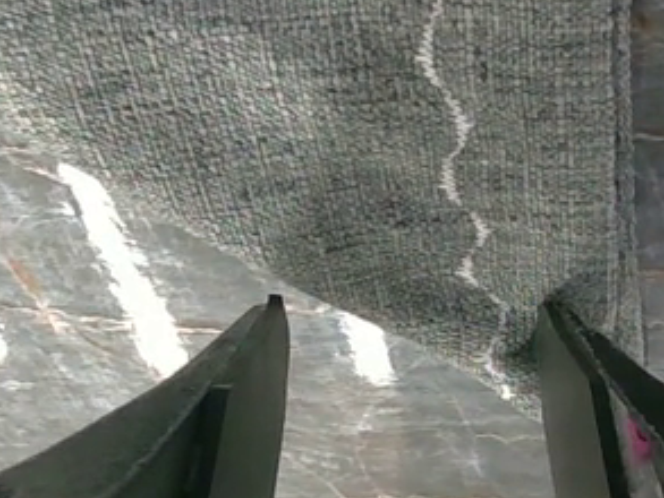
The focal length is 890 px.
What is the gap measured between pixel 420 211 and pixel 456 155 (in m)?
0.01

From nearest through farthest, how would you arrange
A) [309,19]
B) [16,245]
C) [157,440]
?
[157,440] → [309,19] → [16,245]

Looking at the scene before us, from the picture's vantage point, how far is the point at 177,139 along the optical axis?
0.12m

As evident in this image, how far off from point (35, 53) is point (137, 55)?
1.3 centimetres

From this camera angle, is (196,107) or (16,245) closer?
(196,107)

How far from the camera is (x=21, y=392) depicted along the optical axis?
209 mm

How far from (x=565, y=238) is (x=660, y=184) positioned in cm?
1.6

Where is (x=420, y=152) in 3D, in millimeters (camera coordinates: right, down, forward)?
(12, -14, 123)

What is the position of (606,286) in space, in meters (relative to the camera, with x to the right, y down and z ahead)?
(0.043, 0.006, 0.137)

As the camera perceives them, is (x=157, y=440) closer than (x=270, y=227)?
Yes

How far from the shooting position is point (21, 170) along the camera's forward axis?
15.4cm

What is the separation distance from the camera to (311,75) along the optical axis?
0.382ft

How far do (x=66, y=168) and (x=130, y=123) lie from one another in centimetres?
3.3

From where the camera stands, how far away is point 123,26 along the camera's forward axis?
0.377ft

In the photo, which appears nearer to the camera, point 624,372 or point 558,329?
point 624,372

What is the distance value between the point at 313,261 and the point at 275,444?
0.03 metres

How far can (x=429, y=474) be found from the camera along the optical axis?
0.648 feet

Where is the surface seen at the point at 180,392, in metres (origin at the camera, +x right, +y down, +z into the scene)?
(-0.017, 0.017, 0.107)

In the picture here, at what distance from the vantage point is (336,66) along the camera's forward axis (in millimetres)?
115

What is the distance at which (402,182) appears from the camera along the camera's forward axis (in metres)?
0.13

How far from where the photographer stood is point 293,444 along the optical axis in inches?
7.89

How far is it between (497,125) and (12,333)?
0.12 m

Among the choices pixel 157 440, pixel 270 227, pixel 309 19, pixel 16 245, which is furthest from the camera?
pixel 16 245
